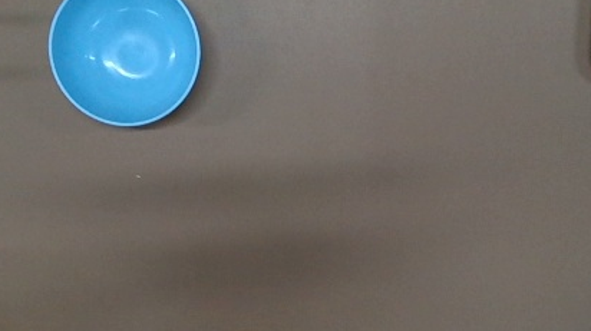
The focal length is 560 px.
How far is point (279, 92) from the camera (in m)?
0.554
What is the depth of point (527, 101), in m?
0.557
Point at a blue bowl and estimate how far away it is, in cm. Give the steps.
Position in the image: (122, 45)
Endpoints: (49, 49), (200, 49)
Size in pixels = 200 - 49 = 151 px
Physical size ≈ 13.6 cm
Depth = focal length · physical size / size in pixels = 560 · 13.6 / 151 = 50.4 cm
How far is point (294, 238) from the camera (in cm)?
57.9
